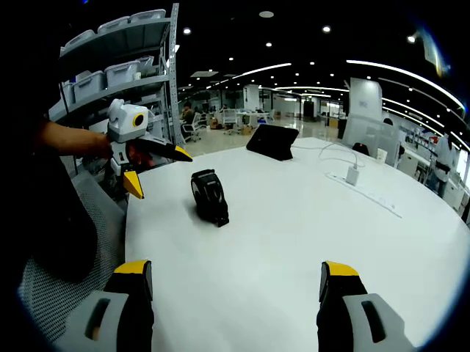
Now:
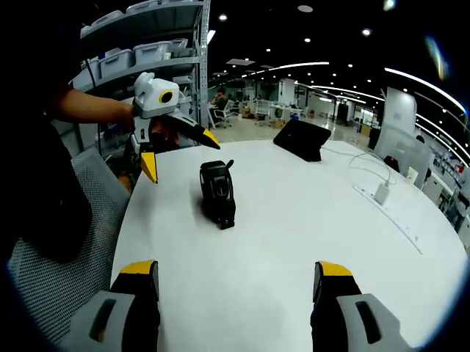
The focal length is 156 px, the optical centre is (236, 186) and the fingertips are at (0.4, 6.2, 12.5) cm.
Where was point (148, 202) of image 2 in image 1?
[145, 215]
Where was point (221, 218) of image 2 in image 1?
[218, 218]
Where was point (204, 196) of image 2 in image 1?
[197, 202]
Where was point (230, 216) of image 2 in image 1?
[224, 214]
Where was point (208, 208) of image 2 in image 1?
[203, 212]
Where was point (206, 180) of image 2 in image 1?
[200, 187]
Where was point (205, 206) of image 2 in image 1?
[199, 210]
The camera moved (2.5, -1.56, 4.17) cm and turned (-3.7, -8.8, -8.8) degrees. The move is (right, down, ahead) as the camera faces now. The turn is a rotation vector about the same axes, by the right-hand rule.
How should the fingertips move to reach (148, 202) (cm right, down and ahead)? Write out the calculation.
Match in image 1: (145, 215)
Lens distortion: too large to triangulate
Depth by eye ~ 30.1 cm
Right of the camera ~ -19.2 cm
Down from the camera ~ 3.3 cm
From the fingertips = (right, down, depth) - fingertips = (-19.2, 3.3, 30.1) - (0.4, 6.2, 12.5) = (-19.6, -2.9, 17.6) cm
Between the fingers? no
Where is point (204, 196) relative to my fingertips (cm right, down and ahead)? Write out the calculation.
Match in image 1: (197, 202)
Lens distortion: small
With the camera's turn undone = (197, 202) rotated by (3.7, 8.8, 8.8) degrees = (221, 187)
Shift in x = 221 - 204 = 17 px
Pixels from centre = 221 - 236 = -15 px
Depth = (focal length * move right - pixels from centre * move ahead) / shift = (156 * 2.5 - (-15) * 4.17) / 17 = (390 - (-62.55)) / 17 = 452.55 / 17 = 26.6 cm
Right of the camera = (x - centre x) * depth / focal length = (204 - 236) * 26.6 / 156 = -5.5 cm
Down from the camera = (y - centre y) * depth / focal length = (196 - 186) * 26.6 / 156 = 1.7 cm
From the fingertips = (right, down, depth) - fingertips = (-5.5, 1.7, 26.6) - (0.4, 6.2, 12.5) = (-5.9, -4.5, 14.1) cm
Between the fingers? no
